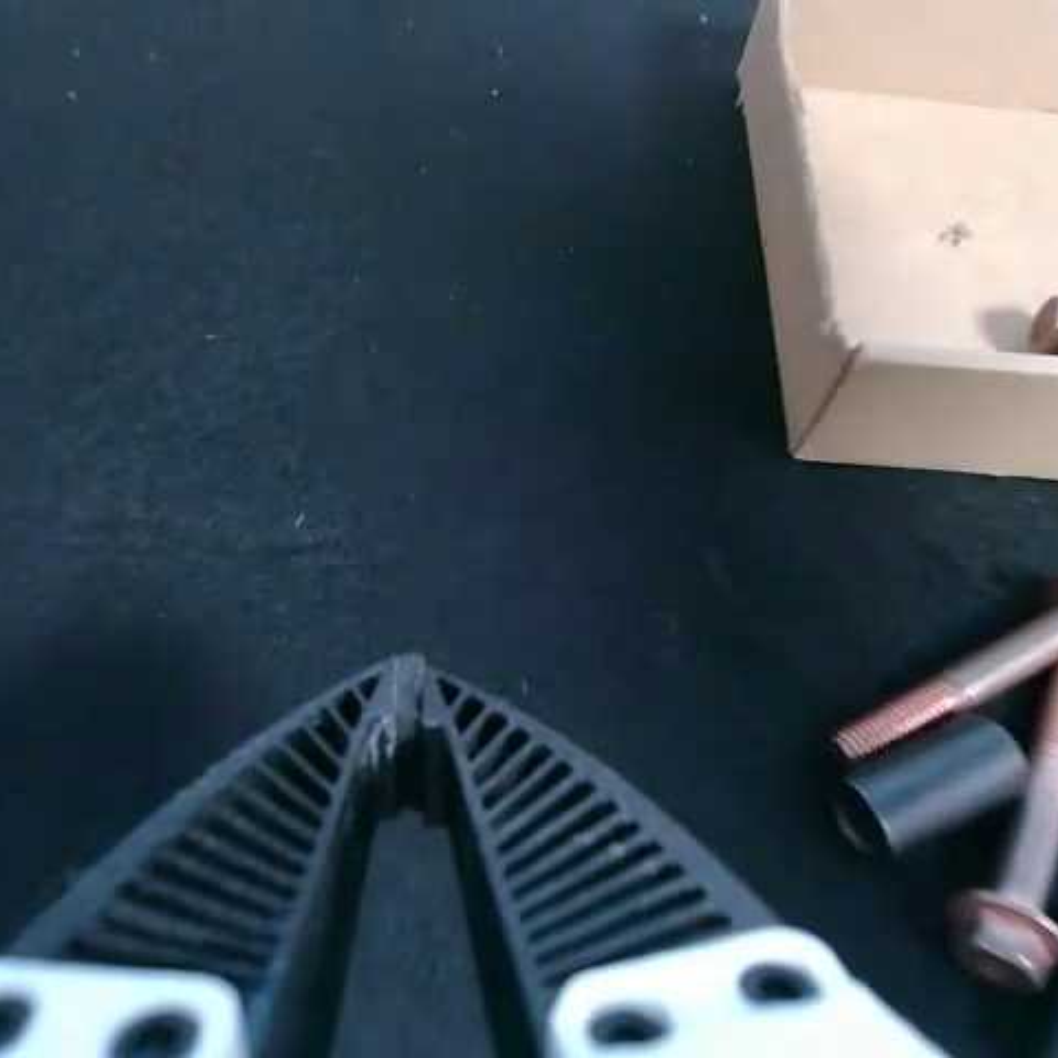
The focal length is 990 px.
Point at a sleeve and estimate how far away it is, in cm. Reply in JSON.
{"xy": [931, 785], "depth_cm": 18.2}
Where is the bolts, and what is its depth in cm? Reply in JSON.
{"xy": [992, 666], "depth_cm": 20.0}
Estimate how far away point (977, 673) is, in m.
0.199
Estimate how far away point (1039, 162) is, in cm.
29.3
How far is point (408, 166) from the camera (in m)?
0.278
